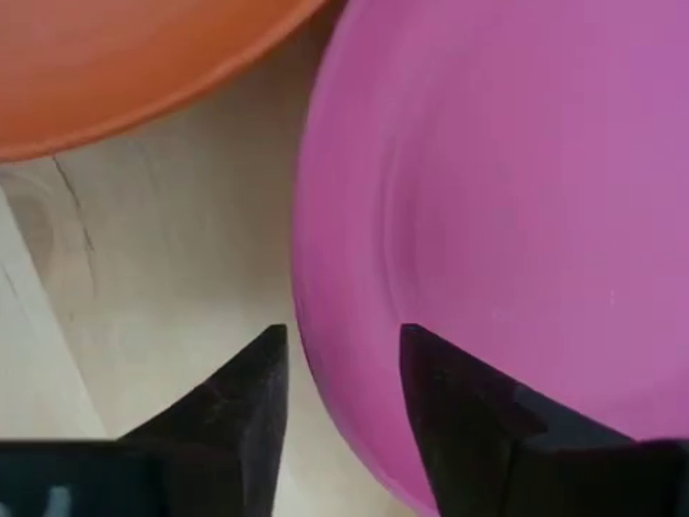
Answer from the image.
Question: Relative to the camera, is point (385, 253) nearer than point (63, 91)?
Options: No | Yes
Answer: No

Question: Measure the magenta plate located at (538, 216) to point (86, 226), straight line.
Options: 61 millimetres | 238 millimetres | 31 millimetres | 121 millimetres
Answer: 121 millimetres

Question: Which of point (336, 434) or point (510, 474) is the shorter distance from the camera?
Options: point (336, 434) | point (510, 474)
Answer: point (510, 474)

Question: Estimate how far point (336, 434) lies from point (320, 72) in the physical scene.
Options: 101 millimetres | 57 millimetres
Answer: 101 millimetres

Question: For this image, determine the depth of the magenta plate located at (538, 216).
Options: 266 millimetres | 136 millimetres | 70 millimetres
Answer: 136 millimetres

